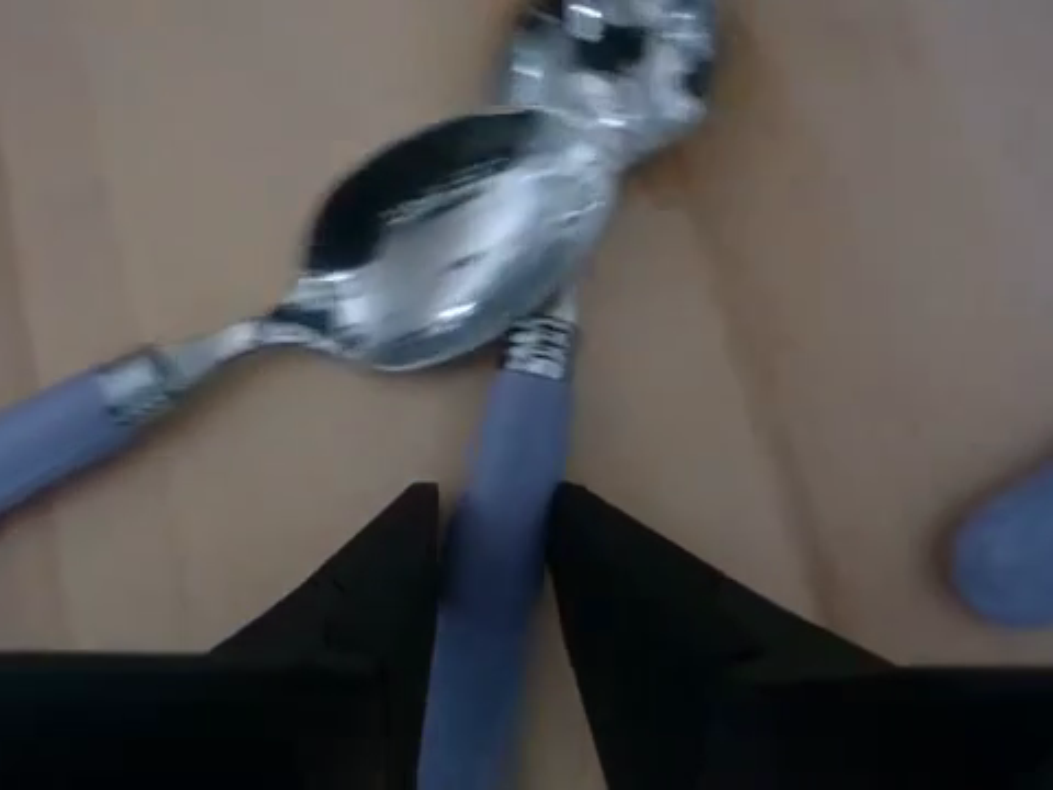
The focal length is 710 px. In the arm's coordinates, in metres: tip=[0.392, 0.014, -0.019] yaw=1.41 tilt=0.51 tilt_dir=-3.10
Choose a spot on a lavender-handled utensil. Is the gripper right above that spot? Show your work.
Lavender-handled utensil: pixel (494, 551)
Going straight down, the gripper lands at: (509, 525)
Offset right in the image ~ -0.002 m
Offset up in the image ~ -0.002 m
Image right, in the arm's axes = (cos(yaw), sin(yaw)) = (cos(1.41), sin(1.41)) = (0.160, 0.987)
Image up, in the arm's axes = (-sin(yaw), cos(yaw)) = (-0.987, 0.160)
Move = offset right * image right + offset up * image up = -0.002 * (0.160, 0.987) + (-0.002) * (-0.987, 0.160) = (0.002, -0.002) m
Target = tip + move = (0.392, 0.014) + (0.002, -0.002) = (0.394, 0.012) m
Distance to move = sqrt(0.002**2 + (-0.002)**2) = 0.003 m
Lined up (within 0.02 m)? 0.003 < 0.02, so yes
